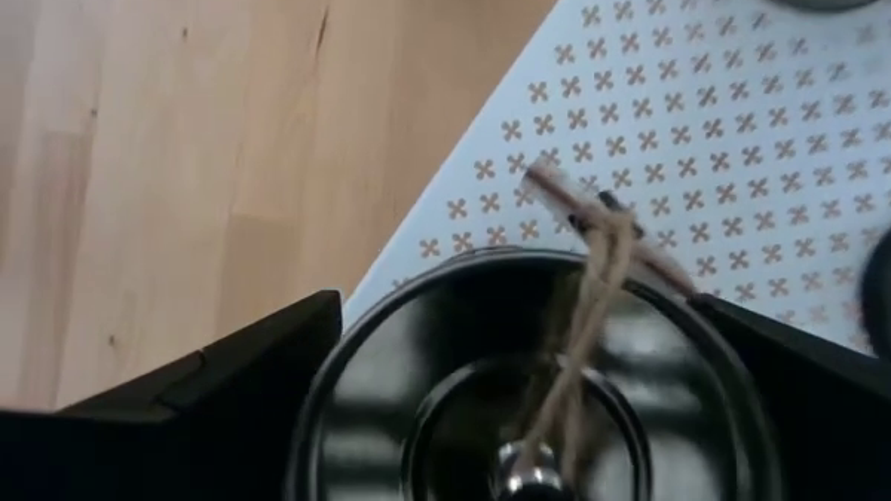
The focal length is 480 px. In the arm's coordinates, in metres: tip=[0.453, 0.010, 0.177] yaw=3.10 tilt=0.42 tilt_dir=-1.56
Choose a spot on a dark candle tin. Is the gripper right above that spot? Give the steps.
Dark candle tin: pixel (535, 367)
Going straight down, the gripper lands at: (520, 313)
Offset right in the picture ≈ 0.001 m
Offset up in the picture ≈ -0.007 m
Picture right, in the arm's axes = (cos(yaw), sin(yaw)) = (cos(3.10), sin(3.10)) = (-0.999, 0.042)
Picture up, in the arm's axes = (-sin(yaw), cos(yaw)) = (-0.042, -0.999)
Move = offset right × picture right + offset up × picture up = 0.001 × (-0.999, 0.042) + (-0.007) × (-0.042, -0.999) = (-0.001, 0.007) m
Goal = tip + move = (0.453, 0.010) + (-0.001, 0.007) = (0.452, 0.017) m
Distance to move = √((-0.001)² + 0.007²) = 0.007 m
Lined up (within 0.02 m)? 0.007 < 0.02, so yes
